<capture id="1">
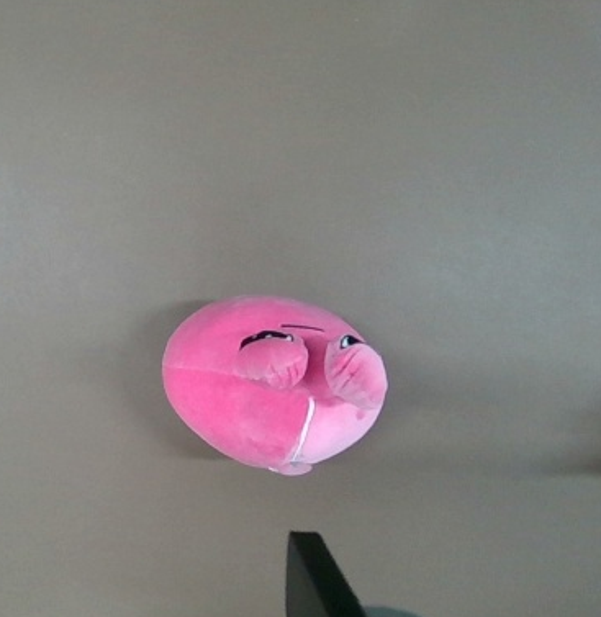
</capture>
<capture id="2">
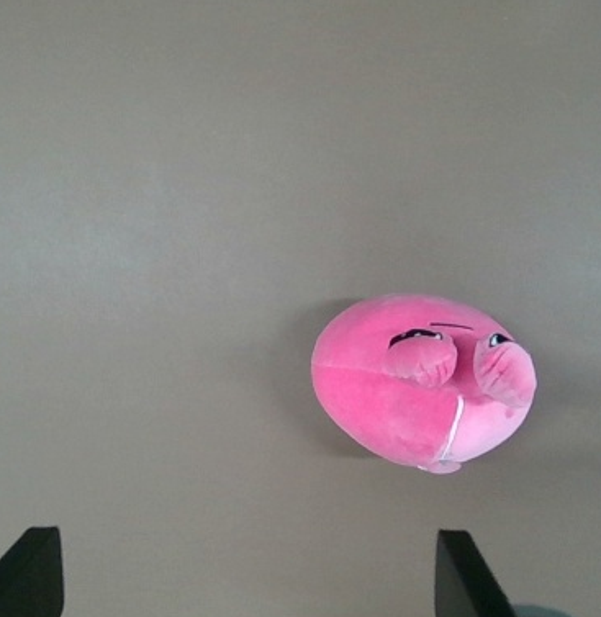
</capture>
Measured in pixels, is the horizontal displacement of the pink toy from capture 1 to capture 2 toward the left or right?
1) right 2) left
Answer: 1
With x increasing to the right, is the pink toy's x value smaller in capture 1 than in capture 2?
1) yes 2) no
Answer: 1
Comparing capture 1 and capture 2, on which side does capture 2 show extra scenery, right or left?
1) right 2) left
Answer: 2
